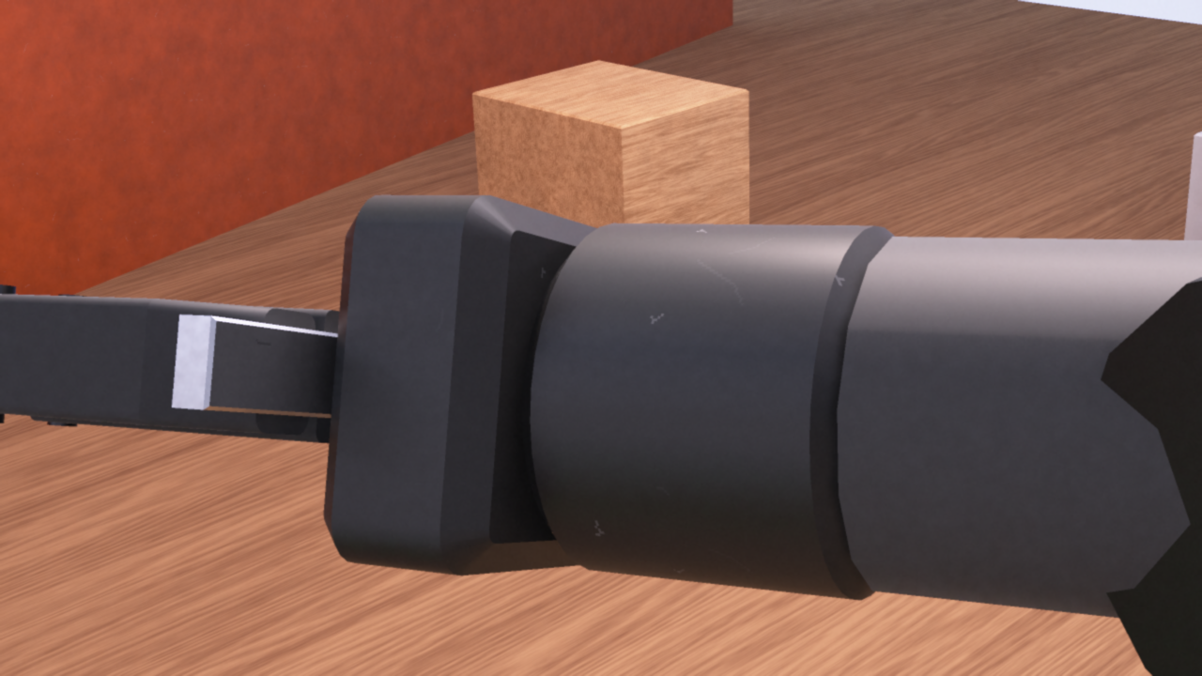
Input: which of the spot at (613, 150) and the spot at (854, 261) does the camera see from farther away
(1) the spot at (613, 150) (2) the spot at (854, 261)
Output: 1
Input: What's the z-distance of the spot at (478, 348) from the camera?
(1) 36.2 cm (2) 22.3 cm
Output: 2
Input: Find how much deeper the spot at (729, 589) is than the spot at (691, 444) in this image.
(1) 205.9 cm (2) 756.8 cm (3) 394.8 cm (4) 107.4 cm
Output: 1
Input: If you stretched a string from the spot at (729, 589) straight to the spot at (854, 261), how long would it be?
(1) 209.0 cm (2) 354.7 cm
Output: 1
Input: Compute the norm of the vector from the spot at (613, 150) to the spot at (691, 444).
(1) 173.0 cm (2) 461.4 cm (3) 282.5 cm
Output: 3
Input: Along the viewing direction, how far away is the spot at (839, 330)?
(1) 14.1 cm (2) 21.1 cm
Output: 2
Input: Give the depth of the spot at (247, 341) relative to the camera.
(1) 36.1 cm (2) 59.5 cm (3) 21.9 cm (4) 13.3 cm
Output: 3
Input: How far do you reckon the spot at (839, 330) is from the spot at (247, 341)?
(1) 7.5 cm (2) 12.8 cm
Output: 1
